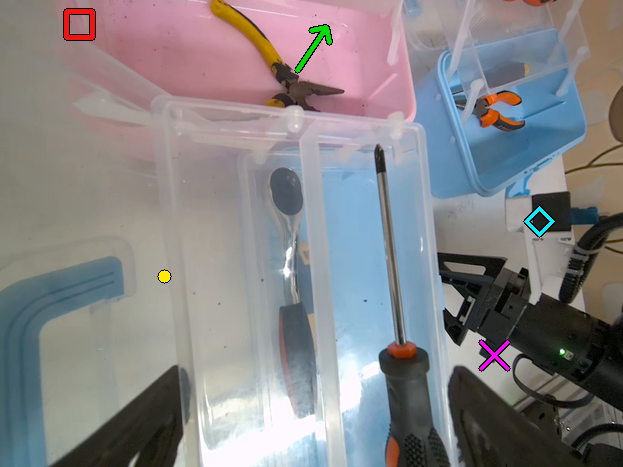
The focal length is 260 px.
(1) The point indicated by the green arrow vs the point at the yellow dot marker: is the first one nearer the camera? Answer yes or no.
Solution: No
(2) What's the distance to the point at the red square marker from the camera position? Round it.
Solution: Approximately 22 centimeters.
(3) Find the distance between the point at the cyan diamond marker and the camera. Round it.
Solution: About 22 centimeters from the camera.
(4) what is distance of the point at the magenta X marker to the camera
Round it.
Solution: The depth is 23 centimeters.
